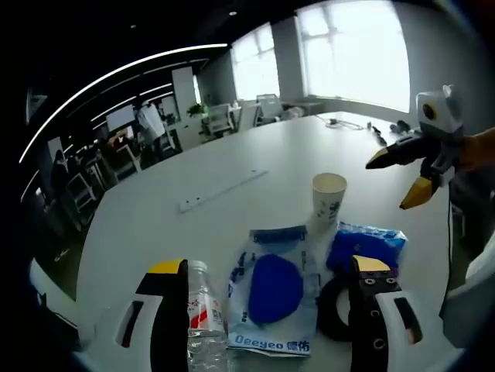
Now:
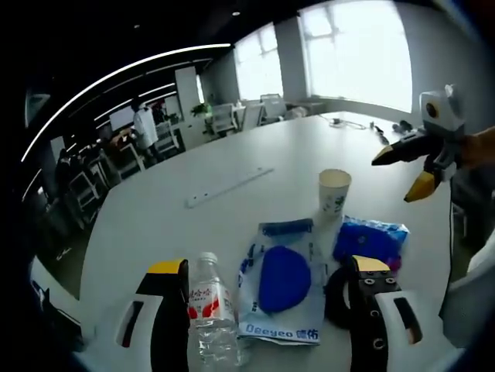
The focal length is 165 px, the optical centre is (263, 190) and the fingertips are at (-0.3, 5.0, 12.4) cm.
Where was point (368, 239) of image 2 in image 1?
[364, 247]
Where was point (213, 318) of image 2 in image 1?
[200, 329]
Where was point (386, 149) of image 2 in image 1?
[381, 152]
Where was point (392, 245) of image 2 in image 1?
[390, 252]
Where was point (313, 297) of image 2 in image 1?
[305, 309]
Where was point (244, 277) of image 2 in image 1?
[234, 286]
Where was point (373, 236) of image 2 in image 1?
[369, 244]
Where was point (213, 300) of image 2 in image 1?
[201, 311]
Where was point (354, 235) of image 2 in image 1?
[349, 243]
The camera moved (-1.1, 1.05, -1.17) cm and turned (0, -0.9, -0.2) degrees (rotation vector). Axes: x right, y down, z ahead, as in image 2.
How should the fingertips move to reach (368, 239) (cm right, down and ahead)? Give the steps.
Same point in image 1: (364, 247)
Lens distortion: too large to triangulate
Depth by eye ≈ 22.9 cm
Right of the camera ≈ 17.9 cm
Down from the camera ≈ 8.4 cm
From the fingertips = (right, down, depth) − fingertips = (17.9, 8.4, 22.9) − (-0.3, 5.0, 12.4) = (18.2, 3.4, 10.5) cm
Between the fingers? no
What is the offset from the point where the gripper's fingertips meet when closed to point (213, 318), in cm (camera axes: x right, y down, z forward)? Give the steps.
Same point in image 1: (200, 329)
Lens distortion: too large to triangulate
Depth by eye ≈ 13.6 cm
Right of the camera ≈ -5.6 cm
Down from the camera ≈ 14.2 cm
From the fingertips = (right, down, depth) − fingertips = (-5.6, 14.2, 13.6) − (-0.3, 5.0, 12.4) = (-5.3, 9.2, 1.2) cm
Between the fingers? no
